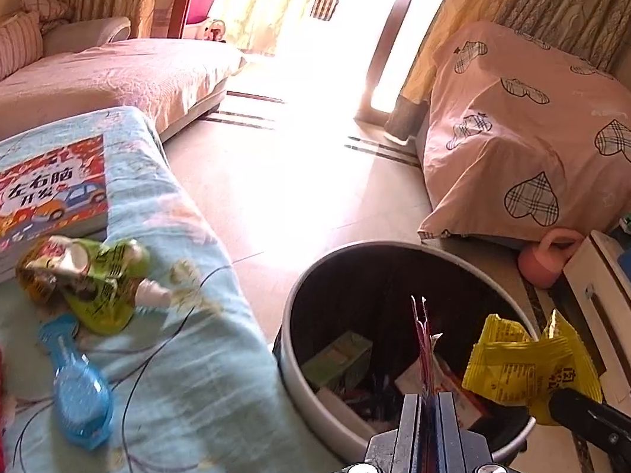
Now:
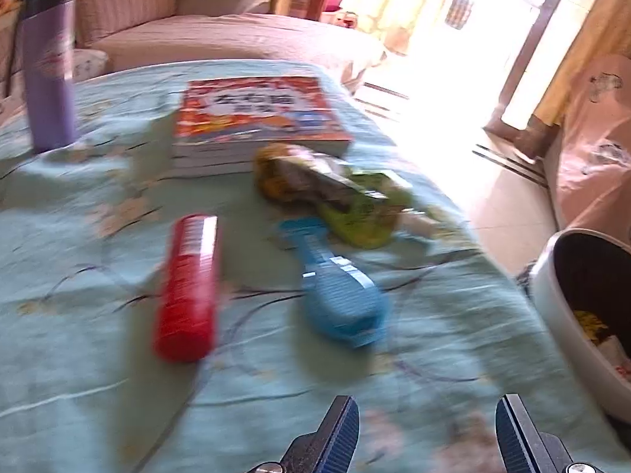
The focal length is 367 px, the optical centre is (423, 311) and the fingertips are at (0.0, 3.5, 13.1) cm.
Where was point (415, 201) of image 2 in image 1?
[158, 266]
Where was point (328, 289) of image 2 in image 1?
[65, 396]
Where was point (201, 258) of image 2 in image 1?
out of view
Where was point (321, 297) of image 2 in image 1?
[61, 405]
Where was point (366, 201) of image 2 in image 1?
[105, 284]
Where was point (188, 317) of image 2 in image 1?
out of view
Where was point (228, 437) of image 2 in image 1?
out of view
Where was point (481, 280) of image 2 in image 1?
[210, 347]
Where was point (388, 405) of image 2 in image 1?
out of view
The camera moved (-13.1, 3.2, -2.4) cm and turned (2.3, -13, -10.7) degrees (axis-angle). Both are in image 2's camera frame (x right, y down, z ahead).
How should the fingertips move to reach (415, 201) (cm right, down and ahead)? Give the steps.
In image 1: (158, 266)
Lens distortion: too large to triangulate
Estimated depth ≈ 29.2 cm
Right of the camera ≈ -0.7 cm
Down from the camera ≈ -9.0 cm
Offset = (right, down, depth) − fingertips = (-0.7, -9.0, 29.2) − (0.0, 3.5, 13.1) = (-0.7, -12.5, 16.1) cm
If I closed now, would that point be between the fingertips? no
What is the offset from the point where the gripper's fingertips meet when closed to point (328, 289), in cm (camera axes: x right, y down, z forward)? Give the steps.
In image 1: (65, 396)
Lens distortion: too large to triangulate
Estimated depth ≈ 20.0 cm
Right of the camera = (x − centre x) × depth ÷ focal length = (328 − 423) × 20.0 ÷ 367 = -5.2 cm
Down from the camera = (y − centre y) × depth ÷ focal length = (289 − 311) × 20.0 ÷ 367 = -1.2 cm
Offset = (right, down, depth) − fingertips = (-5.2, -1.2, 20.0) − (0.0, 3.5, 13.1) = (-5.2, -4.7, 6.9) cm
If I closed now, would that point be between the fingertips? no
